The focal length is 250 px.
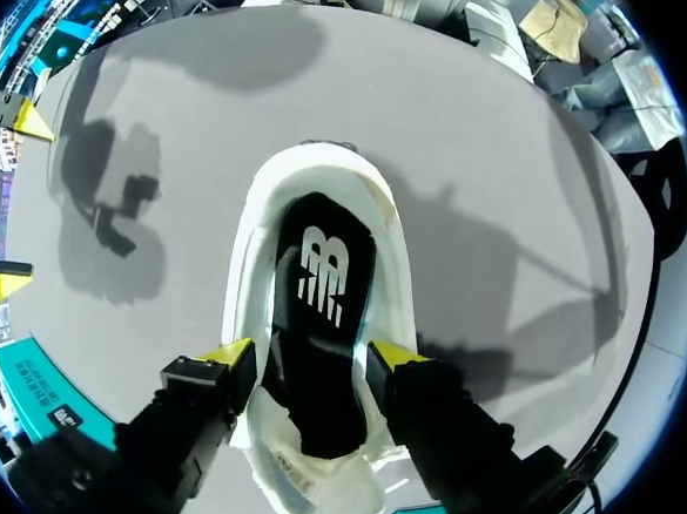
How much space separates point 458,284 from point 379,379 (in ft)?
0.463

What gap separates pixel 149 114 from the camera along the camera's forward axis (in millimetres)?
172

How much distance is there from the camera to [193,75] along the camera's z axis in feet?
0.566

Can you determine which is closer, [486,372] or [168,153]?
[168,153]

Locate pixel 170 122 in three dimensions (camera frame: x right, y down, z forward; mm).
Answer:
(-168, -134, 175)

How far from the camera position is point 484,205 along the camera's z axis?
0.193 metres

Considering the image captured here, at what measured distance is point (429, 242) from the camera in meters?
0.193

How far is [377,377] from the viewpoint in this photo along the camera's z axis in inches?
3.47

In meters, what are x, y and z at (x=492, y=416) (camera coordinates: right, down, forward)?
(0.181, 0.186, 0.209)

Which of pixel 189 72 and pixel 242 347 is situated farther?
pixel 189 72

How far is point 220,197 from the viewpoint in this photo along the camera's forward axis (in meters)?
0.184

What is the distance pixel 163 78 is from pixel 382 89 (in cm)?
24.4

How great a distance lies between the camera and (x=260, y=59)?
17.6cm

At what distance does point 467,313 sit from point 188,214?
260mm

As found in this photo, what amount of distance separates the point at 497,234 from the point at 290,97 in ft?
0.721

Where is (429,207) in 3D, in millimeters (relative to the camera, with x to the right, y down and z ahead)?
(70, -40, 191)

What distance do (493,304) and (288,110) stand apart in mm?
252

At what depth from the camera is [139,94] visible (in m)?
0.168

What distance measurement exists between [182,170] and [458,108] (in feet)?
0.864

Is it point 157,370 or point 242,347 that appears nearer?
point 242,347

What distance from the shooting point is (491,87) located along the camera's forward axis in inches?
7.35
